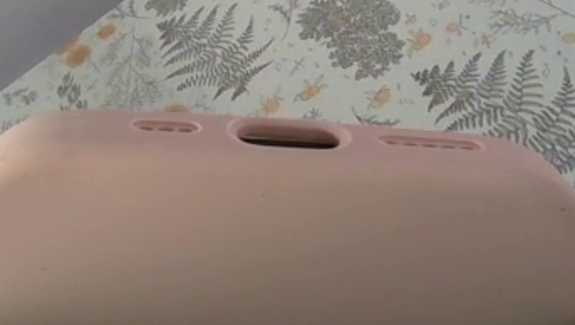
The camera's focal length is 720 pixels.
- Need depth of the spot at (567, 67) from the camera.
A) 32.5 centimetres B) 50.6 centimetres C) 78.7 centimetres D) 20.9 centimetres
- B
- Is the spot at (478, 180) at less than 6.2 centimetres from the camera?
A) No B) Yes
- A
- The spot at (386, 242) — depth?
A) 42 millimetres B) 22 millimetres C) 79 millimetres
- C
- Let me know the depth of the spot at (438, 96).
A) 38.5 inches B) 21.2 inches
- B
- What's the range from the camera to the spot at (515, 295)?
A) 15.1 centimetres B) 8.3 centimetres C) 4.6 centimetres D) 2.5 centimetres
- B
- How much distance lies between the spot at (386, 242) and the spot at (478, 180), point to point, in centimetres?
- 1.2 centimetres
